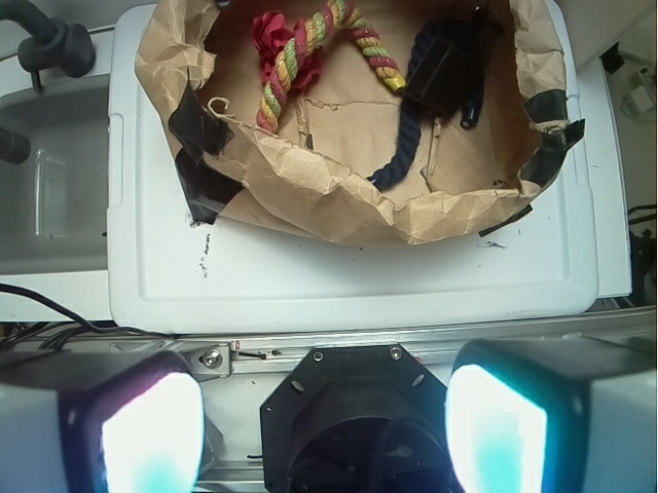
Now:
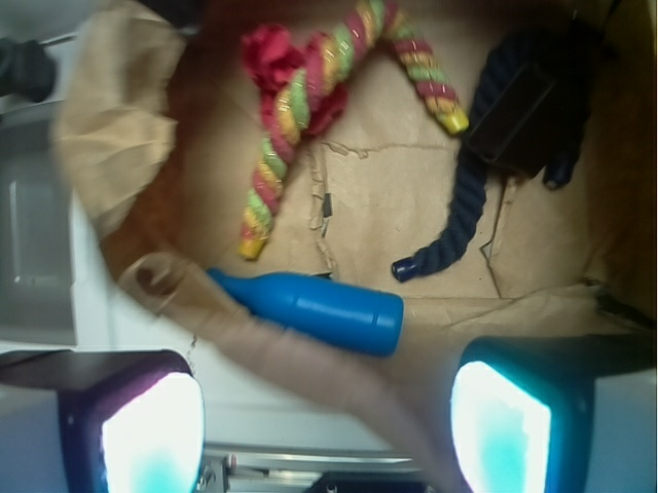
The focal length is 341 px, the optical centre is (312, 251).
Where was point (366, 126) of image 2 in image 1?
[335, 89]
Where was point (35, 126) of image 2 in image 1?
[70, 97]
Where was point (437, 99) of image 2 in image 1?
[383, 67]
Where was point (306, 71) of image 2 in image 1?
[295, 38]
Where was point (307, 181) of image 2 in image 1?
[295, 124]
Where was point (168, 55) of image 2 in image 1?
[207, 20]
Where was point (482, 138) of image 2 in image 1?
[413, 86]
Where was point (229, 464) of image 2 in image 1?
[234, 348]
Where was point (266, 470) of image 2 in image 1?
[263, 355]
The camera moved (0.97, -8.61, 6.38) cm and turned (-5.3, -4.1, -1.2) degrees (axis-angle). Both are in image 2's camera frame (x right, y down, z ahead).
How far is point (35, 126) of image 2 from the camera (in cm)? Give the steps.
Match in image 1: (70, 97)
Lens distortion: too large to triangulate
Depth by eye: about 24.0 cm
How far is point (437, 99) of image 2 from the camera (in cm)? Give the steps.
Match in image 1: (383, 67)
Lens distortion: small
With the camera's turn undone = (383, 67) rotated by (5.3, 4.1, 1.2) degrees = (418, 22)
Disparity in y = 22 - 99 = -77 px
Pixels from centre = 22 - 251 = -229 px
Depth = (focal length * move down - pixels from centre * move ahead) / disparity = (341 * (-8.61) - (-229) * 6.38) / (-77) = (-2936.01 - (-1461.02)) / (-77) = -1474.99 / (-77) = 19.2 cm
